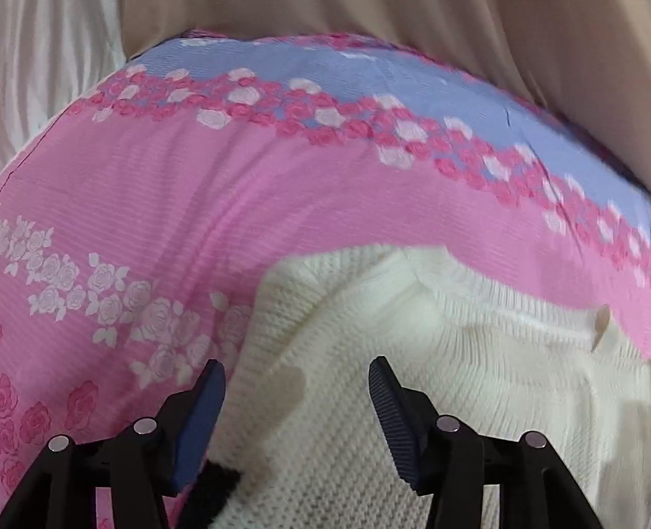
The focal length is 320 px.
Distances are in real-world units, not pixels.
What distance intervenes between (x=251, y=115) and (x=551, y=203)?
34.7 cm

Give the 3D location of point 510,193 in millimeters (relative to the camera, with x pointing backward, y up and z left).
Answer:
(-289, 77, -197)

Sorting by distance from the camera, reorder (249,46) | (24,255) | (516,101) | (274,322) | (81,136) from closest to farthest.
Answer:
(274,322) → (24,255) → (81,136) → (249,46) → (516,101)

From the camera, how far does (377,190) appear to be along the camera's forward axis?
259mm

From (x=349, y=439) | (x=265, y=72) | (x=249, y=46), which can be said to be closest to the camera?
(x=349, y=439)

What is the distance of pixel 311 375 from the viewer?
134 mm

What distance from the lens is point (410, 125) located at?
319 millimetres

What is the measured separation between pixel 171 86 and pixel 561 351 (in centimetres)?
50.7

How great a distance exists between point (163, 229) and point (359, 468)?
0.672ft

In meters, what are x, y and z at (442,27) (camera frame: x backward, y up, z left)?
(-0.396, 0.398, -0.207)

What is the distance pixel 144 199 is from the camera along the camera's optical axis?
9.00 inches

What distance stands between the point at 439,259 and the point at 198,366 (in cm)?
18.1

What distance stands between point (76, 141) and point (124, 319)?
0.857 ft

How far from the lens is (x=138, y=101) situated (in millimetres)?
309

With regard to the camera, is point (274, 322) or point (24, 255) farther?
point (24, 255)

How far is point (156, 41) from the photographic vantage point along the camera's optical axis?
0.380 m

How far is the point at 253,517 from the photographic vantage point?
0.294 feet

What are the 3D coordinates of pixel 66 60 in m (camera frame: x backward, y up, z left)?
(-0.277, 0.320, 0.374)

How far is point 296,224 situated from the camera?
0.752 feet

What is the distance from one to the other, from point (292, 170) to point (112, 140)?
20.8cm

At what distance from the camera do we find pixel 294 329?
6.04 inches

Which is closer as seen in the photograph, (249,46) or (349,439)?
(349,439)
